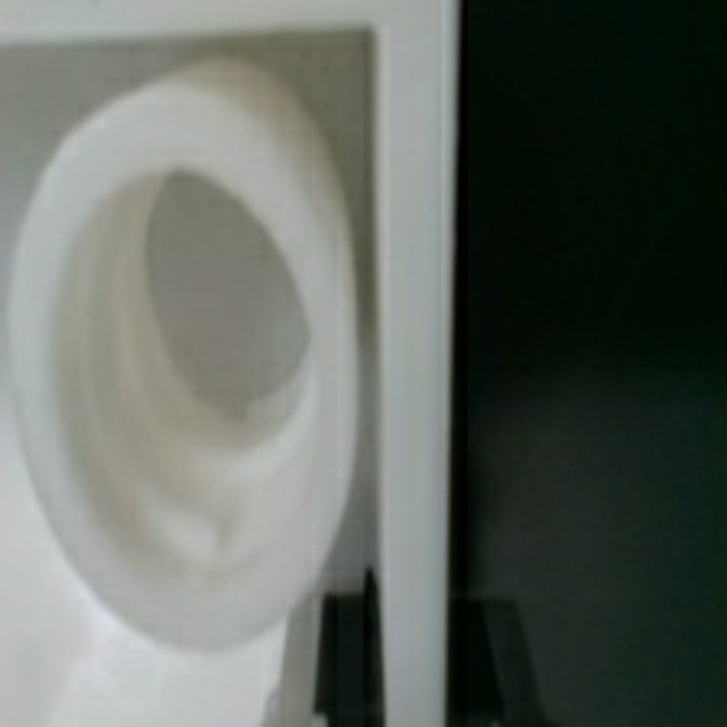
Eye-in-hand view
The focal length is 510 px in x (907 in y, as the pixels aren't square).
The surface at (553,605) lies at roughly 9.9 cm from the camera.
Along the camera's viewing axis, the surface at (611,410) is 9.1 cm out.
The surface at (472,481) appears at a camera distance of 9.4 cm.
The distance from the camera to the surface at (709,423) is 9.2 cm.
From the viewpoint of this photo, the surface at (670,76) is 8.0 cm away.
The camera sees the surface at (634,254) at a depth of 8.6 cm.
